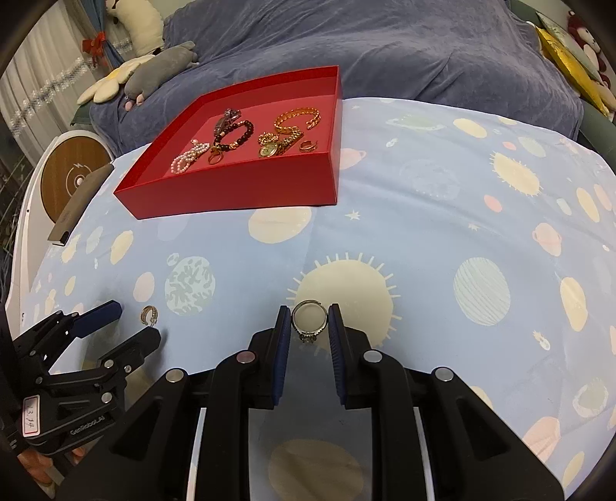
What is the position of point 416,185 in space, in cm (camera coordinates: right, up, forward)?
(9.0, 5.4, 17.7)

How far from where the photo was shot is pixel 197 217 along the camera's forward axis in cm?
20.6

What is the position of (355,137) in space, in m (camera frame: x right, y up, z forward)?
(0.050, 0.117, 0.225)

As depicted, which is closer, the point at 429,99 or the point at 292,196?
the point at 292,196

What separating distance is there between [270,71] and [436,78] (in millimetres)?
515

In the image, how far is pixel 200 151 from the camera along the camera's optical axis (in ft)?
0.893

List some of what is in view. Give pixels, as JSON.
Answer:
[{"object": "silver ring", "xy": [309, 320]}]

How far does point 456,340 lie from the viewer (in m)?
0.112

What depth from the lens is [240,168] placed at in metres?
0.158

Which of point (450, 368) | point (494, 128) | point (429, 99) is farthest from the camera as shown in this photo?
point (429, 99)

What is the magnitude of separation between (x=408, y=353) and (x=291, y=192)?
13.6cm

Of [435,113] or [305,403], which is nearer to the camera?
[305,403]

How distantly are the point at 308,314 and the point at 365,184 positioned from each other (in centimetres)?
11.7

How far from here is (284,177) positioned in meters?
0.162

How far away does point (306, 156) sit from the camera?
0.144 metres

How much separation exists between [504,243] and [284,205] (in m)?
0.180

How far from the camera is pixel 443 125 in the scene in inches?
8.75

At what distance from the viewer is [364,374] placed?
0.073 m
